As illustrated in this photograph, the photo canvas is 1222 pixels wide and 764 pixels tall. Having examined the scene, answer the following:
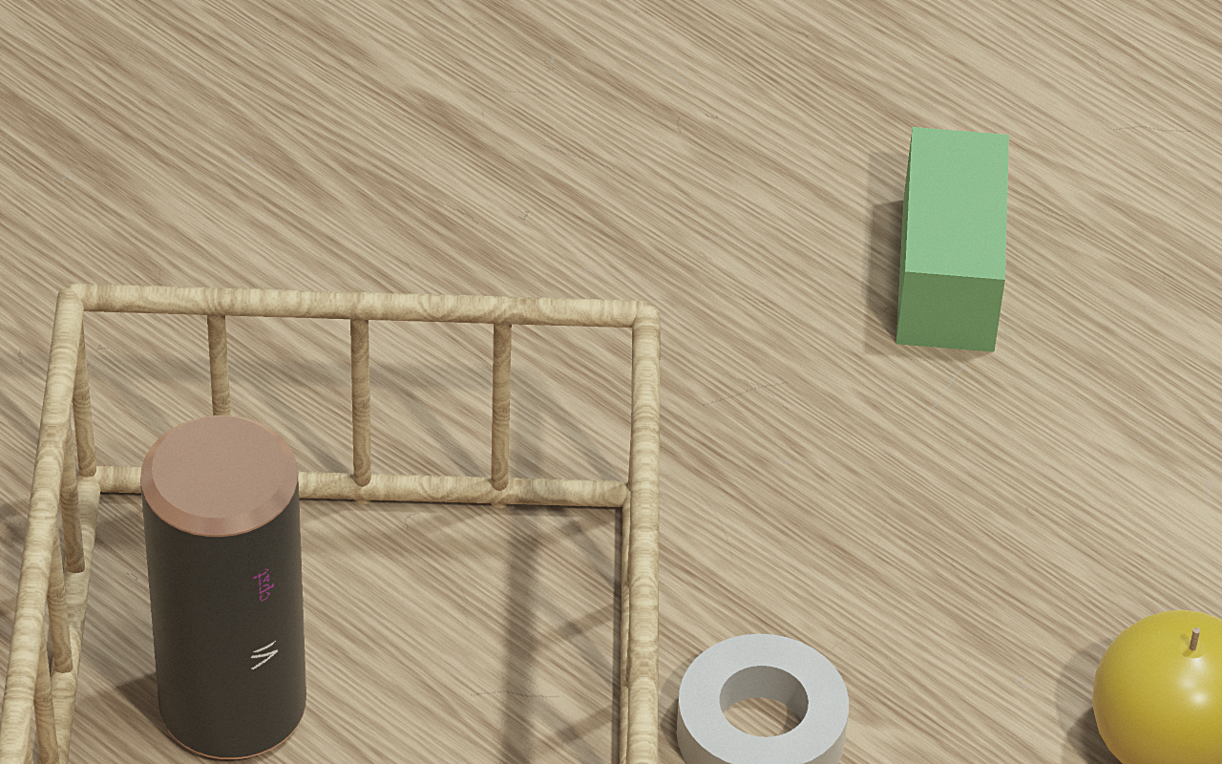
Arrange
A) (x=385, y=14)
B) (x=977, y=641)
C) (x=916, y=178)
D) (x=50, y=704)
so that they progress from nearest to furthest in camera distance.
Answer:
1. (x=50, y=704)
2. (x=977, y=641)
3. (x=916, y=178)
4. (x=385, y=14)

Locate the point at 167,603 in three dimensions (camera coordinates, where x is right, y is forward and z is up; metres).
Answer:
(-0.152, 1.438, -0.076)

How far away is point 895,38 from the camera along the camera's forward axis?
1.755 meters

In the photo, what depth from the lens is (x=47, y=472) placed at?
4.718ft

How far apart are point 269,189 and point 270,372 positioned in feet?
0.323

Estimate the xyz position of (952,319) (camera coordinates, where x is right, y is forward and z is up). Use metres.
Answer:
(0.133, 1.628, 0.024)

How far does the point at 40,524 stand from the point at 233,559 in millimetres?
69

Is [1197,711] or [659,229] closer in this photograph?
[1197,711]

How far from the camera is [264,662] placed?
1.458 metres

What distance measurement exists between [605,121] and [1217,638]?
37.9cm

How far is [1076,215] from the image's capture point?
169.0 centimetres

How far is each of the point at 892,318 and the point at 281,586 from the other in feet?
1.064

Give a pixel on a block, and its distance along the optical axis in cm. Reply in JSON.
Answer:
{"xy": [953, 240], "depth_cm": 162.2}

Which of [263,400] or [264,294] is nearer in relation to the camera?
[264,294]

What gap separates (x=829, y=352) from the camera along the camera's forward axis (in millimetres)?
1637

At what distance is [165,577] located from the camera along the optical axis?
1427mm

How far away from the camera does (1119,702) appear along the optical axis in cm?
147.4

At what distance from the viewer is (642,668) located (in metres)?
1.390
